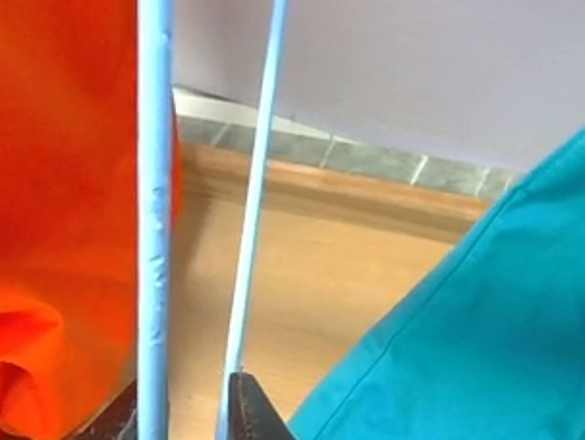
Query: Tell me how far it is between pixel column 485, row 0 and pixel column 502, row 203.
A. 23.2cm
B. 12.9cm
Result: B
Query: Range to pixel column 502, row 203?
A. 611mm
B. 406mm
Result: B
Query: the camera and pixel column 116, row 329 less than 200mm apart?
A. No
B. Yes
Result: A
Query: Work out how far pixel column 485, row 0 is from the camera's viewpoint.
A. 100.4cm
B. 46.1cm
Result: B
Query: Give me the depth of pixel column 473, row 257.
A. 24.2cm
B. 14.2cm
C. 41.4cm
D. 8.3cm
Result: C
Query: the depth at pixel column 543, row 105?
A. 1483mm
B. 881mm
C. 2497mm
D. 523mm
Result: D
